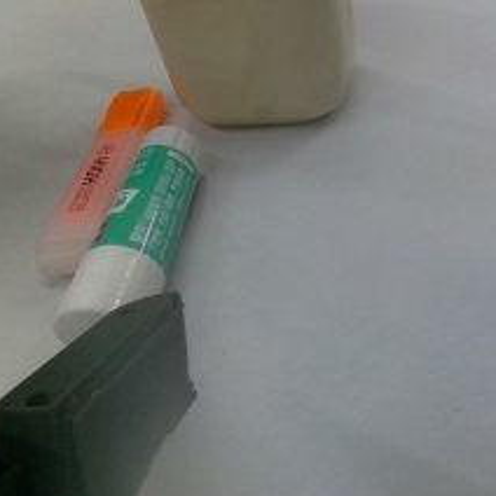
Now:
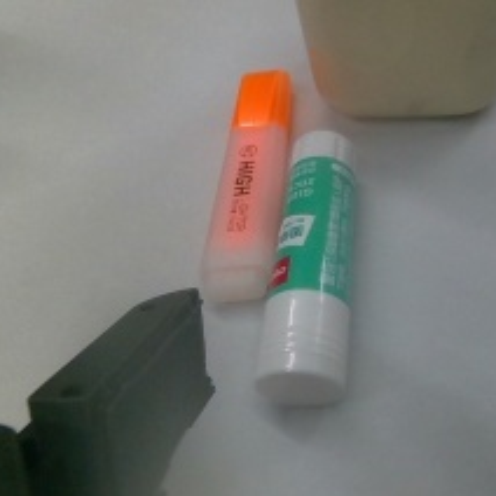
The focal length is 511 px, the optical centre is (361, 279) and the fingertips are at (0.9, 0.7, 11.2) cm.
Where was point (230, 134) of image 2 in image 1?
[95, 139]
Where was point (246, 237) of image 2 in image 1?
[84, 216]
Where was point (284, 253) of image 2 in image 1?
[104, 220]
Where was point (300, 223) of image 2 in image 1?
[124, 195]
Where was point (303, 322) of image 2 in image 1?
[104, 271]
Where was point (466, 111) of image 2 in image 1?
[312, 116]
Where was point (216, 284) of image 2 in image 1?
[48, 256]
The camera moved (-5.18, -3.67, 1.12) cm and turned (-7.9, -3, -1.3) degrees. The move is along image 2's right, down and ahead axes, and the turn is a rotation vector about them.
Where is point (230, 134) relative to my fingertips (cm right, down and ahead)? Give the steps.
Match in image 1: (95, 139)
Lens distortion: small
With the camera's turn undone = (95, 139) rotated by (7.9, 3, 1.3) degrees = (120, 59)
Shift in x = 120 - 230 = -110 px
Pixels from centre = 120 - 361 = -241 px
Depth = (focal length * move right - pixels from centre * move ahead) / shift = (511 * (-5.18) - (-241) * 1.12) / (-110) = (-2646.98 - (-269.92)) / (-110) = -2377.06 / (-110) = 21.6 cm
Right of the camera = (x - centre x) * depth / focal length = (230 - 361) * 21.6 / 511 = -5.5 cm
Down from the camera = (y - centre y) * depth / focal length = (134 - 279) * 21.6 / 511 = -6.1 cm
From the fingertips = (right, down, depth) - fingertips = (-5.5, -6.1, 21.6) - (0.9, 0.7, 11.2) = (-6.4, -6.8, 10.4) cm
Between the fingers? no
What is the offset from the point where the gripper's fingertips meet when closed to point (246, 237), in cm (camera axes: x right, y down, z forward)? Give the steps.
Match in image 1: (84, 216)
Lens distortion: small
With the camera's turn undone = (84, 216) rotated by (7.9, 3, 1.3) degrees = (113, 139)
Shift in x = 113 - 246 = -133 px
Pixels from centre = 113 - 361 = -248 px
Depth = (focal length * move right - pixels from centre * move ahead) / shift = (511 * (-5.18) - (-248) * 1.12) / (-133) = (-2646.98 - (-277.76)) / (-133) = -2369.22 / (-133) = 17.8 cm
Right of the camera = (x - centre x) * depth / focal length = (246 - 361) * 17.8 / 511 = -4.0 cm
Down from the camera = (y - centre y) * depth / focal length = (237 - 279) * 17.8 / 511 = -1.5 cm
From the fingertips = (right, down, depth) - fingertips = (-4.0, -1.5, 17.8) - (0.9, 0.7, 11.2) = (-4.9, -2.2, 6.6) cm
Between the fingers? no
